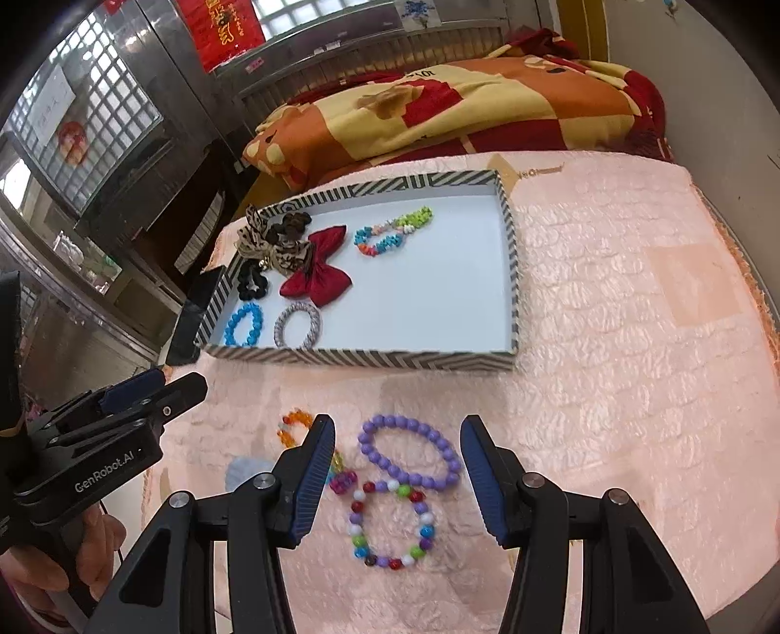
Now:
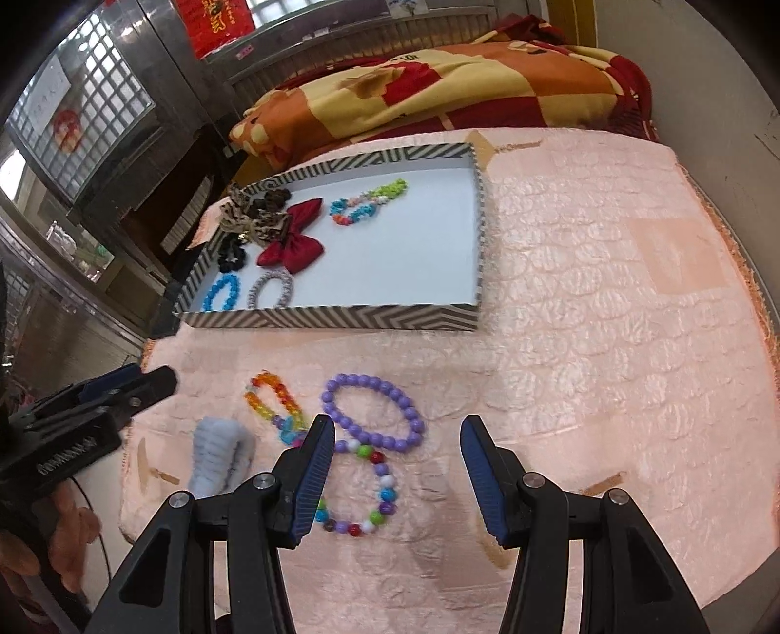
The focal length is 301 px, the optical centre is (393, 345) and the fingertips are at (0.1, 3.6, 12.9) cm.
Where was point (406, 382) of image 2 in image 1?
[444, 424]
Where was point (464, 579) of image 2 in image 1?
[498, 602]
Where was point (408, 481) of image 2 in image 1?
[446, 517]
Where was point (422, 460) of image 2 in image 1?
[459, 498]
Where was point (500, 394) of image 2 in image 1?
[532, 433]
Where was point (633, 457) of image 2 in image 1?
[651, 487]
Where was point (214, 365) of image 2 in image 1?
[241, 398]
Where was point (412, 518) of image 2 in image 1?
[450, 551]
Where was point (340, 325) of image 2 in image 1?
[374, 365]
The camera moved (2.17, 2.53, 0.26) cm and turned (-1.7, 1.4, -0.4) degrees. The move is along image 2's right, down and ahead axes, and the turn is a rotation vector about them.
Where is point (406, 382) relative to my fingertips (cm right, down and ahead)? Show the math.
In image 1: (444, 424)
Lens distortion: too large to triangulate
Depth by eye ≈ 21.4 cm
Right of the camera = (x − centre x) × depth ÷ focal length = (406 − 393) × 21.4 ÷ 301 = 0.9 cm
Down from the camera = (y − centre y) × depth ÷ focal length = (382 − 345) × 21.4 ÷ 301 = 2.6 cm
Offset = (right, down, depth) − fingertips = (0.9, 2.6, 21.4) − (0.1, 3.6, 12.9) = (0.8, -1.0, 8.5) cm
Between the fingers? no
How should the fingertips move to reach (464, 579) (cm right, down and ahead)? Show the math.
In image 1: (498, 602)
Lens distortion: too large to triangulate
Depth by eye ≈ 14.5 cm
Right of the camera ≈ 4.6 cm
Down from the camera ≈ 14.9 cm
Offset = (right, down, depth) − fingertips = (4.6, 14.9, 14.5) − (0.1, 3.6, 12.9) = (4.5, 11.3, 1.6) cm
Between the fingers? no
